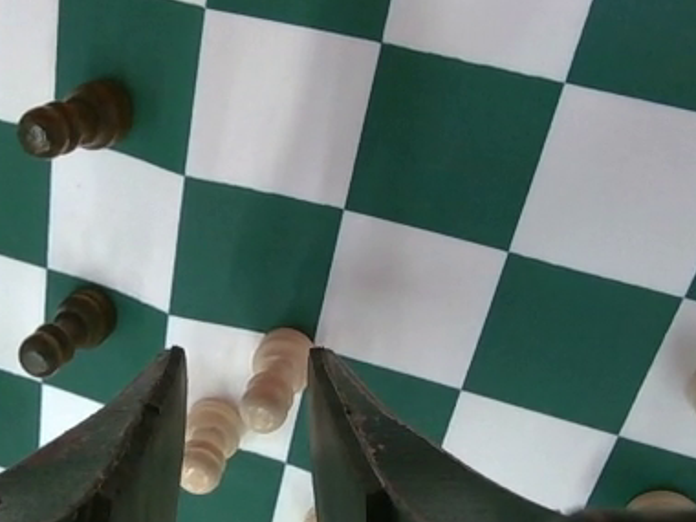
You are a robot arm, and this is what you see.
The scene depth at the point at (328, 33) is 5.9 inches.
The estimated distance from the point at (284, 398) to the upright cream pawn @ (277, 376) is 0.2 inches.
The upright cream pawn @ (277, 376) sits 6.4 inches from the camera.
In camera coordinates, the point at (348, 178) has a depth of 6.3 inches.
Measured from the camera, the point at (460, 288) is 6.5 inches away.
The distance from the camera to the point at (398, 297) is 6.7 inches.
Between the point at (334, 467) and the point at (284, 398), the one more in the foreground is the point at (334, 467).
The camera sees the point at (504, 456) at a depth of 7.1 inches.
